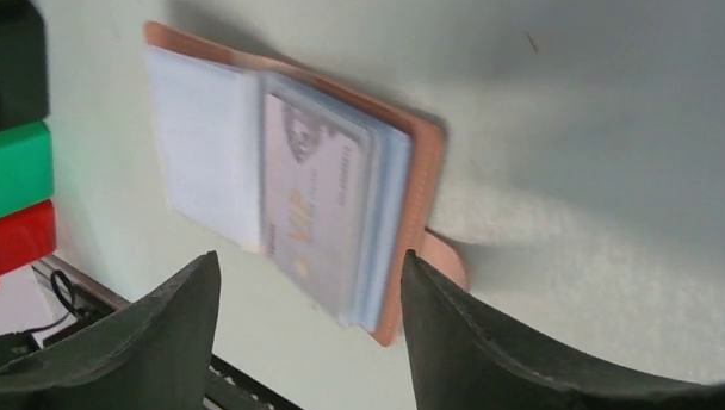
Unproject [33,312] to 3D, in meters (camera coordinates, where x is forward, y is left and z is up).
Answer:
(0.750, 0.511, -0.168)

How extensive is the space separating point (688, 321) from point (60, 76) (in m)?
0.411

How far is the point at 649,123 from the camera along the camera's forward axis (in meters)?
0.131

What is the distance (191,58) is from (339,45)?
0.069m

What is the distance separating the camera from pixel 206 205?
258 millimetres

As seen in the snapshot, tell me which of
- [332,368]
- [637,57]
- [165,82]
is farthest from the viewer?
[332,368]

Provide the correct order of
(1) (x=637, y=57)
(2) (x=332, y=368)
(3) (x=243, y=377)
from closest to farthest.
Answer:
(1) (x=637, y=57)
(2) (x=332, y=368)
(3) (x=243, y=377)

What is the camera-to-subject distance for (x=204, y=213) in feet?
0.861

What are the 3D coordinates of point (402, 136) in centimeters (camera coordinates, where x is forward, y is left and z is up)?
(17.2, -1.3, 2.3)

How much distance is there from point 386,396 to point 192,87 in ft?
0.560

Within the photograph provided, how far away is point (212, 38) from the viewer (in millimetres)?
230

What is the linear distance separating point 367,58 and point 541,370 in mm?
130

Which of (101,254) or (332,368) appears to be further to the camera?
(101,254)

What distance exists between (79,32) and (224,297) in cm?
19.8

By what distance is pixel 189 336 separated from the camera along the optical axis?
0.348ft

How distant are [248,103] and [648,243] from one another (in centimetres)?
15.0

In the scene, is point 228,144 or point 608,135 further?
point 228,144

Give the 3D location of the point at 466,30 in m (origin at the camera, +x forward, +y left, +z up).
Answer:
(0.151, -0.030, 0.050)

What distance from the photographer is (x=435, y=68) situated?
163mm

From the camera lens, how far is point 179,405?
0.100 meters

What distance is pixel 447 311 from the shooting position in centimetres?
10.1

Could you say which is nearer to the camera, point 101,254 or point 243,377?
point 243,377

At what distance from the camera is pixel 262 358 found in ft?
1.071
